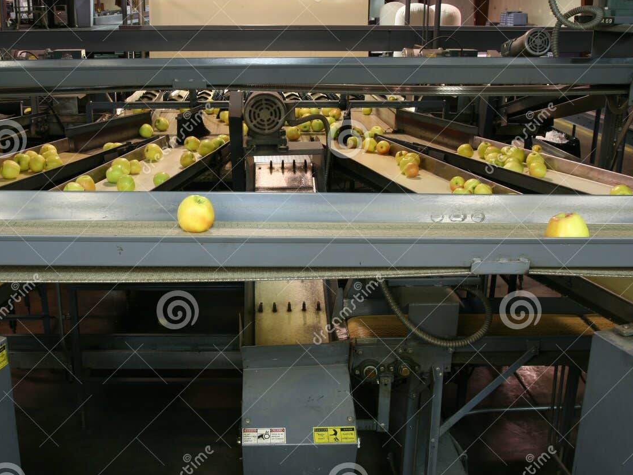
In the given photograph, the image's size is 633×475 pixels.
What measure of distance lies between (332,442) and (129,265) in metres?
1.10

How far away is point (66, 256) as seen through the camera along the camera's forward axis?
1.72m

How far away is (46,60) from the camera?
107 inches

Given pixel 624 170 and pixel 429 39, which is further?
pixel 624 170

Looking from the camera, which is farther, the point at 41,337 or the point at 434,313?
the point at 41,337

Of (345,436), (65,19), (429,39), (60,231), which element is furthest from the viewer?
(65,19)

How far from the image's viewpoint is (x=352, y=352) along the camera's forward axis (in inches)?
112

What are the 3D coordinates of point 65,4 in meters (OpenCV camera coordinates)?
(-2.81, -2.62, 7.04)

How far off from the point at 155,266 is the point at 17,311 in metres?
5.17

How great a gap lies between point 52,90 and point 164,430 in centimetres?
267

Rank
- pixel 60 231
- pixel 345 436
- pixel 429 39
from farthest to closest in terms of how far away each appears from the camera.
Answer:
pixel 429 39 > pixel 345 436 > pixel 60 231

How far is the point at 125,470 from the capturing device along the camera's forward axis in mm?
4104

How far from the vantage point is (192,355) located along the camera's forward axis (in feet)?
12.7

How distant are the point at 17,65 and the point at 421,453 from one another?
2.68 metres

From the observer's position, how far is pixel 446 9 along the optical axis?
7.08 m

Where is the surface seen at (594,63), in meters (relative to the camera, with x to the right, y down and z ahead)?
(1.16, -0.73, 2.81)

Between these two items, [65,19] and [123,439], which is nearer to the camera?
[123,439]

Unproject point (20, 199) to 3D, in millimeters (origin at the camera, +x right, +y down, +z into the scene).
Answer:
(-974, -124, 2053)

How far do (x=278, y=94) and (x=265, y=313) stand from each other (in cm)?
118

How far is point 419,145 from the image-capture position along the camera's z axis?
485cm

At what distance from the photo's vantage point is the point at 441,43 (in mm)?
5251

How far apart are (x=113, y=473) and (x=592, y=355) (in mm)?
3142

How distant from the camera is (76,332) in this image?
398 cm
